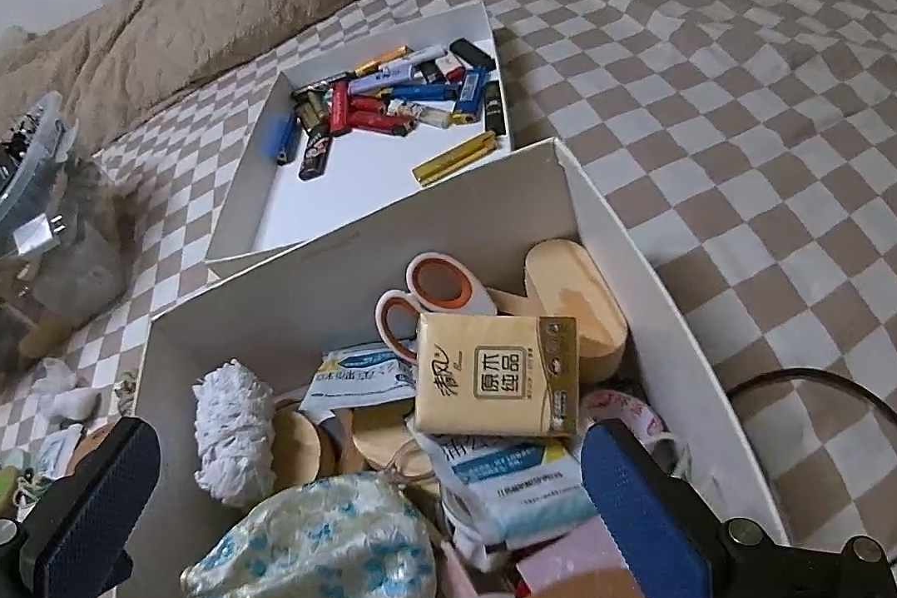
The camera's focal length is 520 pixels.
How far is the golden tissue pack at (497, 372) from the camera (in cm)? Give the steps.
Physical size ≈ 5.2 cm
Endpoints: (496, 435), (499, 316)
Size in pixels = √((499 - 496)² + (435 - 316)²) = 119 px
Depth = focal length × physical size / size in pixels = 520 × 5.2 / 119 = 22.7 cm
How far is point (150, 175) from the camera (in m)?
0.702
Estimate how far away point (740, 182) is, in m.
0.292
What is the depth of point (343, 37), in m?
0.697
